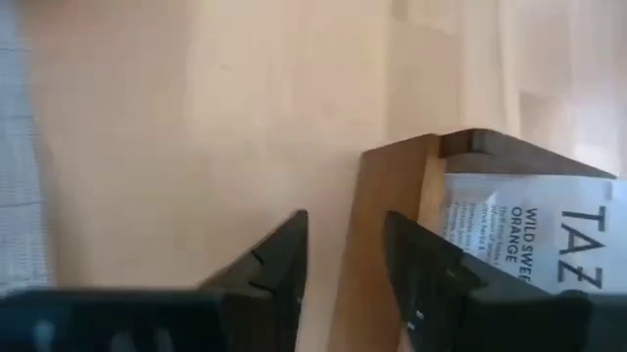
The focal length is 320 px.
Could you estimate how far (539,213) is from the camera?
0.096 meters

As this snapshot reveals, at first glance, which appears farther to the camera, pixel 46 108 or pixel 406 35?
pixel 406 35

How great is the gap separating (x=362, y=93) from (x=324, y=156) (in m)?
0.038

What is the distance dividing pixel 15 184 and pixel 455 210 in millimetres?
147

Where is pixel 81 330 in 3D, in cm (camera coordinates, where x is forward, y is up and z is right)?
(3.4, -1.7, -2.5)

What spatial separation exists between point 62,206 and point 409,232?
11.8cm

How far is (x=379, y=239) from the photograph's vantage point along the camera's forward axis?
0.120 m

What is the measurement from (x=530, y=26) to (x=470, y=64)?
0.061m

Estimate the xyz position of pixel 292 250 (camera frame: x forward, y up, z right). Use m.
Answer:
(0.075, -0.017, -0.005)

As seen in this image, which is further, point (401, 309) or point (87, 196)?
point (87, 196)

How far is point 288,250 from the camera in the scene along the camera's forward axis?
0.074 m

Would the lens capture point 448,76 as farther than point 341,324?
Yes

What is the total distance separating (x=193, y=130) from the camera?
129 mm

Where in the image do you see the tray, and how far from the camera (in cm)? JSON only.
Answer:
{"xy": [392, 196], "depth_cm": 11.7}

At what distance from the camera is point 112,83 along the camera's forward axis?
4.72 inches

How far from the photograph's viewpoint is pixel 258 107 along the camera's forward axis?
0.138 m

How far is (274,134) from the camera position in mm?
140

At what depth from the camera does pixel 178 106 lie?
12.7cm
